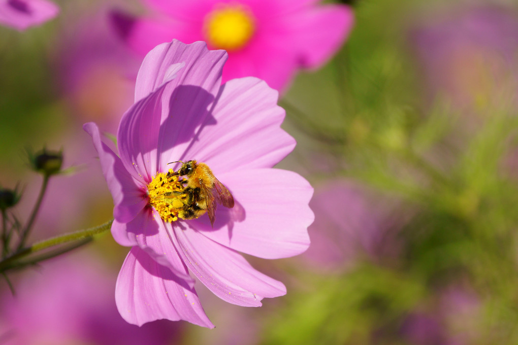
Width of the translucent pink petal near 169,106 greater than 4 cm?

No.

Width of the cosmos petal near 263,214 greater than 3.5 cm?

No.

How wide must the gripper open to fit around the yellow flower disc near 229,27?

Somewhere near 1.5 cm.

real length of the magenta cosmos flower near 231,156?

I'd put the magenta cosmos flower near 231,156 at 6.2 cm.

Find the real distance, not the image one, between the yellow flower disc near 229,27 and the bee near 201,191.

It's about 8.2 cm.

